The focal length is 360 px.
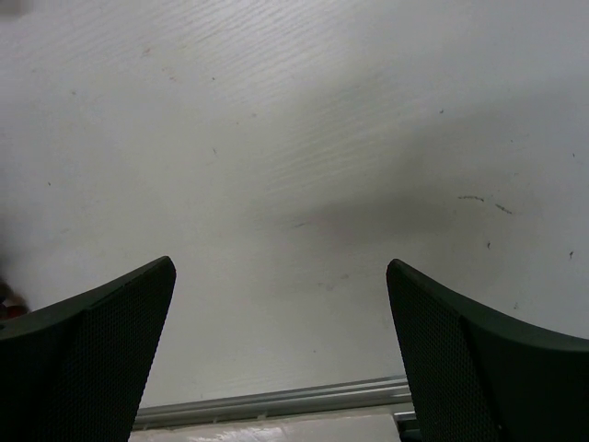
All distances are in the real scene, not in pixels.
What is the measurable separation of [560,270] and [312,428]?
0.827 ft

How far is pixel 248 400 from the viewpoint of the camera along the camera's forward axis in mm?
347

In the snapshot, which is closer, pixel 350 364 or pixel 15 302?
pixel 350 364

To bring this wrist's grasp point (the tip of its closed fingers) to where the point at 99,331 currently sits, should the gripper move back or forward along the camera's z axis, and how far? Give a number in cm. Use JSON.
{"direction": "back", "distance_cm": 5.2}

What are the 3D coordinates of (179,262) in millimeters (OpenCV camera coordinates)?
(-93, 29, 289)

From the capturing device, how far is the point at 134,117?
24.3cm

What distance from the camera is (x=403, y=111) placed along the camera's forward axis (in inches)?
8.36

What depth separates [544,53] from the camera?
0.617 feet

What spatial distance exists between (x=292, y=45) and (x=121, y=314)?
0.17 meters

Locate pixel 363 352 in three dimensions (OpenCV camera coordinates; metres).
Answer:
(0.056, 0.103, 0.296)

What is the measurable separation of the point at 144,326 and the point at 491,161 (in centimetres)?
20.7

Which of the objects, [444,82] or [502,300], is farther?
[502,300]

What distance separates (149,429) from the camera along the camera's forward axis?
39.1 centimetres

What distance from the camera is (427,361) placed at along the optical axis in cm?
10.1

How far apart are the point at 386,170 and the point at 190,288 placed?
7.16 inches

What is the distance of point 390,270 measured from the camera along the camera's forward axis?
0.474ft

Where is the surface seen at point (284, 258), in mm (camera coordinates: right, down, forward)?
(-7, 24, 270)

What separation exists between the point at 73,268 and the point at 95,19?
7.89 inches

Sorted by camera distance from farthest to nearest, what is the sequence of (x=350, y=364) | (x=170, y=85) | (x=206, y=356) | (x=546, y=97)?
1. (x=206, y=356)
2. (x=350, y=364)
3. (x=170, y=85)
4. (x=546, y=97)

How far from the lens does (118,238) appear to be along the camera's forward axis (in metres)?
0.29

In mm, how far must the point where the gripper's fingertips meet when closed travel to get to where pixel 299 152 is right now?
107

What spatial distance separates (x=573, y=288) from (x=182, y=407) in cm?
36.2

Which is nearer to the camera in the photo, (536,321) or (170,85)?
(170,85)

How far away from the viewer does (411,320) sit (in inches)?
4.53

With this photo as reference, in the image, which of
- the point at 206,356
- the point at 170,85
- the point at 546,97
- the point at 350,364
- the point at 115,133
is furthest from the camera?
the point at 206,356

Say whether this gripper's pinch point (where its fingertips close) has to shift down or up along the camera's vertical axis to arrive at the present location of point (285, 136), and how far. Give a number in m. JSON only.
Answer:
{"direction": "up", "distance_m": 0.074}

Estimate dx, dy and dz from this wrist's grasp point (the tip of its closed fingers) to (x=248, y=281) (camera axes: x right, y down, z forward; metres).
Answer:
(-0.030, 0.027, 0.136)
